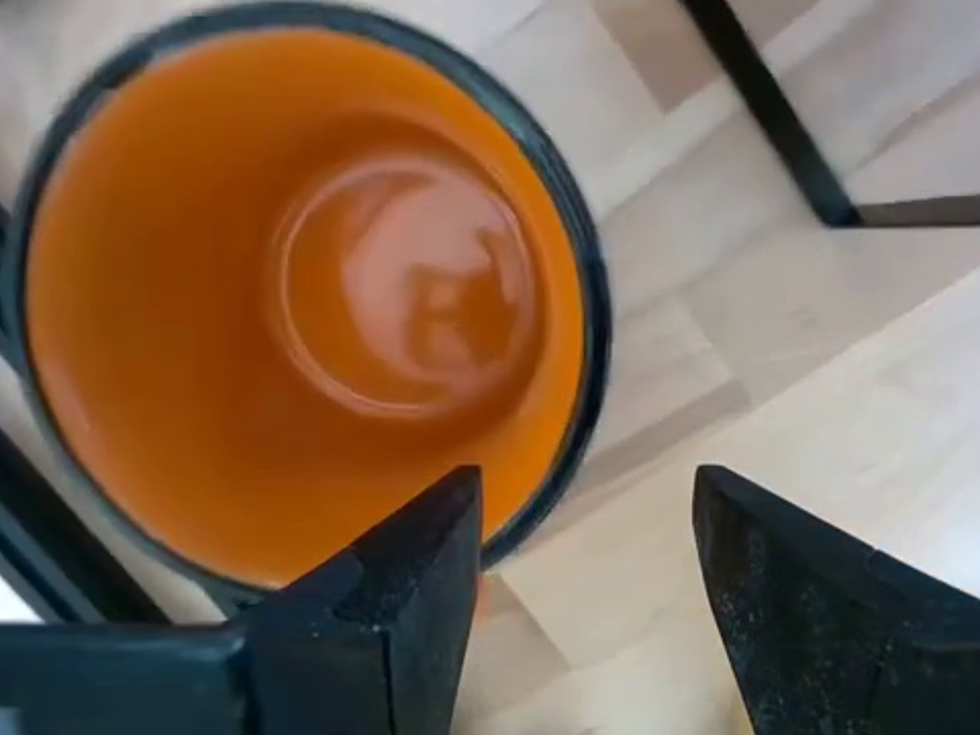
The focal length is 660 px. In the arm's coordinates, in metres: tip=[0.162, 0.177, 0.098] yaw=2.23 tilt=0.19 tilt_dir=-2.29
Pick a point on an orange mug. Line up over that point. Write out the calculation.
Orange mug: pixel (307, 317)
Spot straight below the gripper: (582, 465)
Offset right in the image ≈ -0.080 m
Offset up in the image ≈ 0.023 m
Image right, in the arm's axes = (cos(yaw), sin(yaw)) = (cos(2.23), sin(2.23)) = (-0.612, 0.790)
Image up, in the arm's axes = (-sin(yaw), cos(yaw)) = (-0.790, -0.612)
Move = offset right · image right + offset up · image up = -0.080 · (-0.612, 0.790) + 0.023 · (-0.790, -0.612) = (0.031, -0.077) m
Goal = tip + move = (0.162, 0.177) + (0.031, -0.077) = (0.193, 0.100) m
Distance to move = √(0.031² + (-0.077)²) = 0.083 m
Already lined up (within 0.02 m)? 0.083 ≥ 0.02, so no
